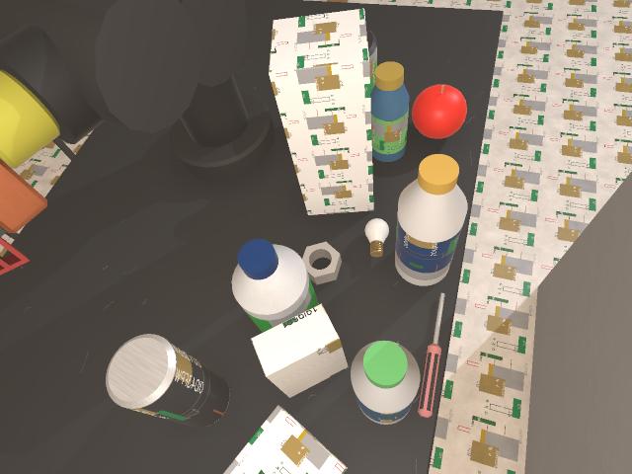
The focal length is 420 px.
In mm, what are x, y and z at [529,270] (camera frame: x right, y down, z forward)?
(707, 109, 1397)

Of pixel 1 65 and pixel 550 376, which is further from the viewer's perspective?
pixel 550 376

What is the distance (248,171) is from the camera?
551mm

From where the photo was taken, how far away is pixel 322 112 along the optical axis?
36.5cm

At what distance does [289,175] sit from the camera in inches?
21.43

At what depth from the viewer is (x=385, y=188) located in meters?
0.51

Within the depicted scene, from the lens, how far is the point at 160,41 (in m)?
0.32

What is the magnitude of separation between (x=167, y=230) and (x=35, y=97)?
0.25 m

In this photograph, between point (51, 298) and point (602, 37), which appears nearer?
point (51, 298)

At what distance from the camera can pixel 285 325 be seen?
1.117 ft

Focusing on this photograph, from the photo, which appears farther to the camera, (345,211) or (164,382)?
(345,211)

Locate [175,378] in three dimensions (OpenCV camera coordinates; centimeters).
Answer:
(-10.1, 10.2, 30.4)

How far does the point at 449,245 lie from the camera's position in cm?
37.6

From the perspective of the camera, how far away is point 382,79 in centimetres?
43.6

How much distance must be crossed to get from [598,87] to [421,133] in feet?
5.41

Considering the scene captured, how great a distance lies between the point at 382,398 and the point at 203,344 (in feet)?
0.72

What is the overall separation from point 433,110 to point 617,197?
0.64 m
